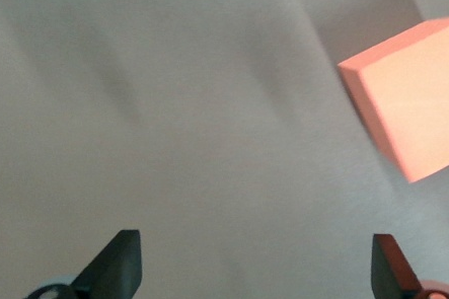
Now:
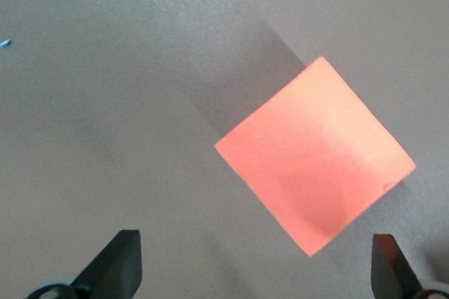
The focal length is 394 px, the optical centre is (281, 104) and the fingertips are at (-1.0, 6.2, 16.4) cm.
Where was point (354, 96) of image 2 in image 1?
out of view
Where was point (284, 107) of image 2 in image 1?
[427, 50]
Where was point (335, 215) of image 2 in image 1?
[441, 154]
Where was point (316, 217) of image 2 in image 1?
[425, 152]
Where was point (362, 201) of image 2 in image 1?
out of view
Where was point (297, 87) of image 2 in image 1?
[443, 35]
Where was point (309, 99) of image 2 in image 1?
out of view
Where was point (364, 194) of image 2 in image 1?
out of view
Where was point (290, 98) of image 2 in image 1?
[434, 43]
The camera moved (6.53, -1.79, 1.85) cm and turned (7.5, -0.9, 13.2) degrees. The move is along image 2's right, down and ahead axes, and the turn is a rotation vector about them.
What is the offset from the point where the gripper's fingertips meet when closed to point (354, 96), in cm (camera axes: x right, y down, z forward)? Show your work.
Same point in image 1: out of view, so can't triangulate
Depth by eye ≈ 17.0 cm
Right of the camera = (x − centre x) × depth / focal length = (354 − 281) × 17.0 / 394 = 3.1 cm
Down from the camera = (y − centre y) × depth / focal length = (96 − 104) × 17.0 / 394 = -0.3 cm
From the fingertips = (right, down, depth) − fingertips = (3.1, -0.3, 17.0) − (-1.0, 6.2, 16.4) = (4.1, -6.5, 0.6) cm
Would closing now pinch that exact spot? no
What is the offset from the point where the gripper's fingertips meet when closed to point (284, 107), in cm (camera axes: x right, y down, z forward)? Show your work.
Same point in image 1: (427, 50)
Lens distortion: small
Corrected for the turn = (427, 50) rotated by (-7.5, 0.9, -13.2) degrees = (422, 69)
Parallax in x = 422 − 284 = 138 px
Pixels from centre = 422 − 281 = 141 px
Depth = (focal length × move right − pixels from centre × move ahead) / parallax = (394 × 6.53 − 141 × 1.85) / 138 = (2572.82 − 260.85) / 138 = 2311.97 / 138 = 16.8 cm
Right of the camera = (x − centre x) × depth / focal length = (284 − 281) × 16.8 / 394 = 0.1 cm
Down from the camera = (y − centre y) × depth / focal length = (107 − 104) × 16.8 / 394 = 0.1 cm
From the fingertips = (right, down, depth) − fingertips = (0.1, 0.1, 16.8) − (-1.0, 6.2, 16.4) = (1.1, -6.1, 0.4) cm
Would closing now pinch that exact spot? no
